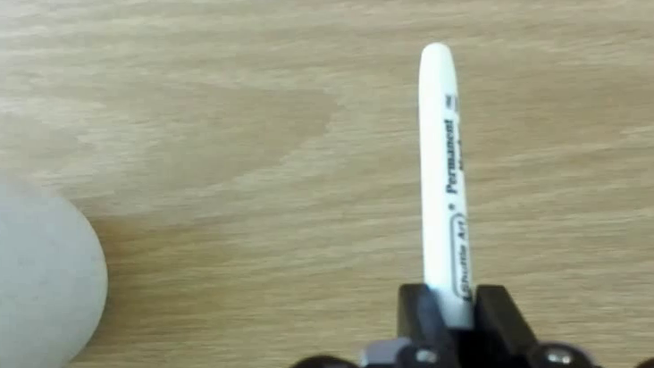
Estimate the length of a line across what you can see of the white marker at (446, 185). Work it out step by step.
Physical size ≈ 1.2 cm
Endpoints: (421, 187), (465, 184)
Apparent size = sqrt((465 - 421)^2 + (187 - 184)^2) = 44 px
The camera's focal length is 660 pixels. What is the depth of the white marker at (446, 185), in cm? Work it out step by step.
Distance from the camera = focal length * physical size / apparent size = 660 * 1.2 / 44 = 18.0 cm
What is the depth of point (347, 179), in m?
0.240
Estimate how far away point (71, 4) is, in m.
0.261
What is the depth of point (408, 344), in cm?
13.6
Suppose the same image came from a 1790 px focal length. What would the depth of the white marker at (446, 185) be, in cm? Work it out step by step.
Distance from the camera = focal length * physical size / apparent size = 1790 * 1.2 / 44 = 48.8 cm
